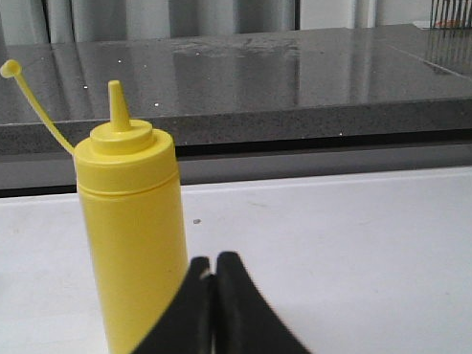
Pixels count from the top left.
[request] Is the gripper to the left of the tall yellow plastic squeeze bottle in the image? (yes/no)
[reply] No
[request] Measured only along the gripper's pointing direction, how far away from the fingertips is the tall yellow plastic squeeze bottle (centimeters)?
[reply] 15.0 cm
